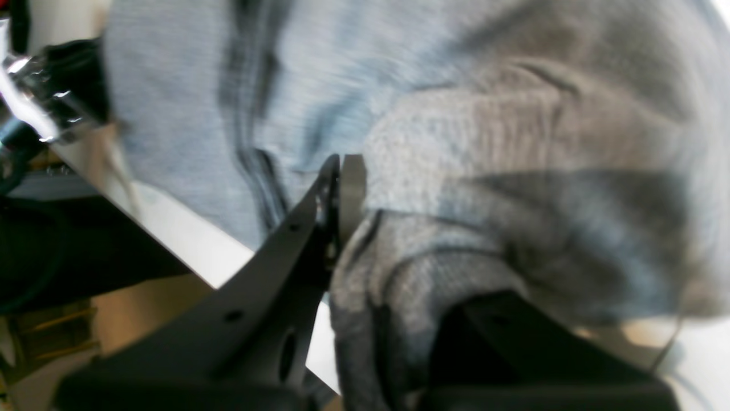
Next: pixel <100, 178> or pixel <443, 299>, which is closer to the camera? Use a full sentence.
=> In the comparison between pixel <100, 178> and pixel <443, 299>, the closer to the camera is pixel <443, 299>.
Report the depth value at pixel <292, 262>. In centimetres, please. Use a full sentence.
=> Seen from the camera, pixel <292, 262> lies at a depth of 7.0 cm.
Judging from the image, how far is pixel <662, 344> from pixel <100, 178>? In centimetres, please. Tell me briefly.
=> Straight-line distance, pixel <662, 344> to pixel <100, 178>: 55.7 cm.
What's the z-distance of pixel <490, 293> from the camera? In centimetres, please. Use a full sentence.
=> Pixel <490, 293> has a depth from the camera of 6.5 cm.
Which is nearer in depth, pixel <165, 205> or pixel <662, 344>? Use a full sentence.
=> Pixel <165, 205> and pixel <662, 344> differ in depth, and the closer of them is pixel <662, 344>.
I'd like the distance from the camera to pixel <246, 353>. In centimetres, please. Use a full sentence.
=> From the look of it, pixel <246, 353> is 5.1 cm from the camera.
